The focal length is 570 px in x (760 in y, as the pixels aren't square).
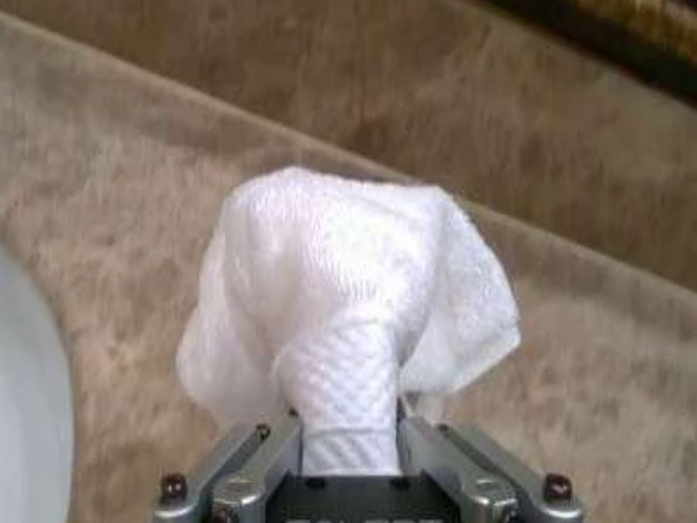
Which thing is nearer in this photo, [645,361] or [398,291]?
[398,291]

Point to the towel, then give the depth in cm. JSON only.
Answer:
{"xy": [349, 303], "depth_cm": 18.0}

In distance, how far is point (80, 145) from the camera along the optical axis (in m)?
0.376

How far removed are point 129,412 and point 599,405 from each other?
327 mm

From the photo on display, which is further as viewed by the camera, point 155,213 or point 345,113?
point 345,113

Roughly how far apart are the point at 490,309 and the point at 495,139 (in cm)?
26.6

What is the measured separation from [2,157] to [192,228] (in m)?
0.124

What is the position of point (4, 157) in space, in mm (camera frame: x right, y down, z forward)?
(-220, -50, 349)

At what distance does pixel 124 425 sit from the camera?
0.296 m

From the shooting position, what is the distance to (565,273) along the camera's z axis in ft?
1.628

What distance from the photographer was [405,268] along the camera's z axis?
189mm

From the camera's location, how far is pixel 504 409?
1.290 feet

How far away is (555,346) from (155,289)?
0.295 meters

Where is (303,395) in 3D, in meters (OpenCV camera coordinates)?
(-0.014, 0.030, 0.172)

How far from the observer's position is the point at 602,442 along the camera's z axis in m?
0.412

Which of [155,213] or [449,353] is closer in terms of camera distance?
[449,353]

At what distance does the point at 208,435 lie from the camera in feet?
1.028

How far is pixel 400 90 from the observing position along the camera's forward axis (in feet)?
1.417
